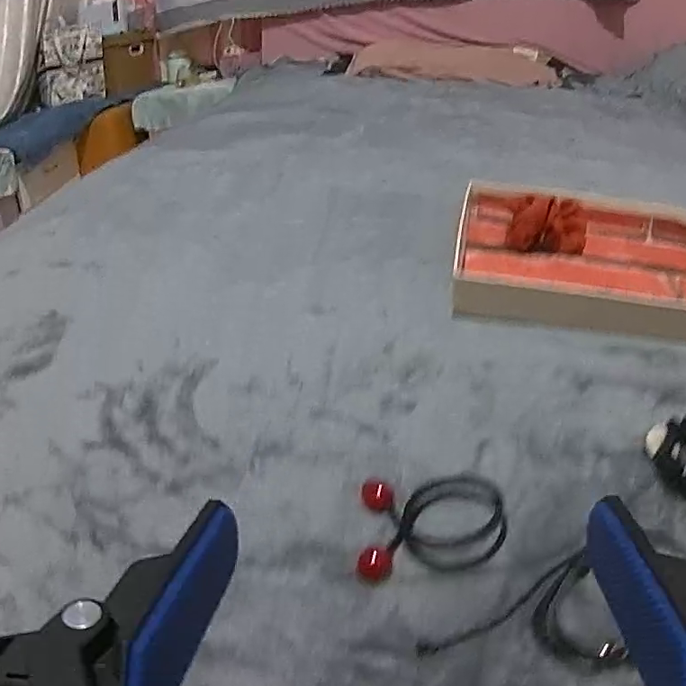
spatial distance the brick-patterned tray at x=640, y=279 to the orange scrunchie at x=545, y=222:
10 cm.
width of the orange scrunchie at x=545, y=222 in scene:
5 cm.
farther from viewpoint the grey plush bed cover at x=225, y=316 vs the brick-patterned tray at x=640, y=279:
The brick-patterned tray.
